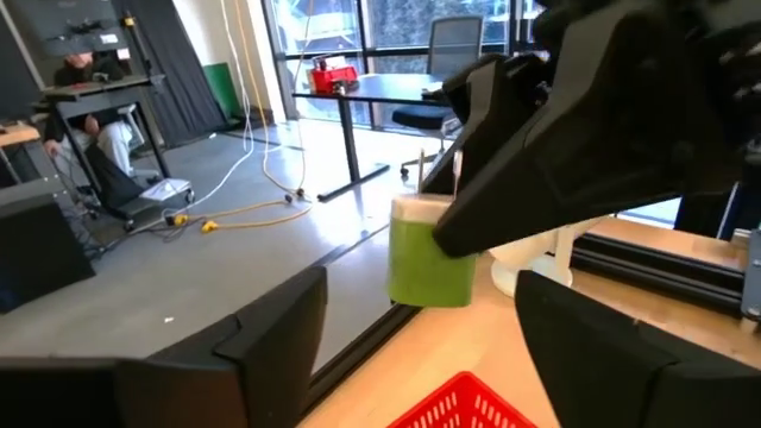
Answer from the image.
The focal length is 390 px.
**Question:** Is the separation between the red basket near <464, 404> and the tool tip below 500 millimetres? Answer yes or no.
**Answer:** yes

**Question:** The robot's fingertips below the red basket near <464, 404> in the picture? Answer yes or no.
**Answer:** no

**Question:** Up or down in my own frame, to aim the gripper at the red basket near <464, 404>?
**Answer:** down

